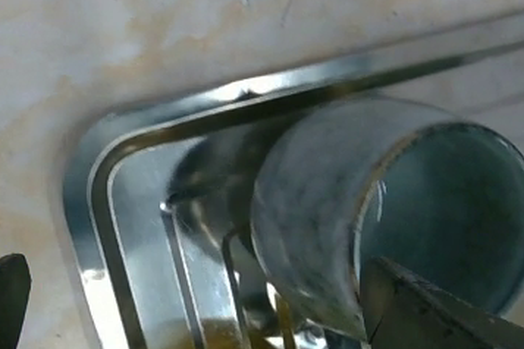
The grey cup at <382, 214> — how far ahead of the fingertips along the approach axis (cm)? About 8.6 cm
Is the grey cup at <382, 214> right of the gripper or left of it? Right
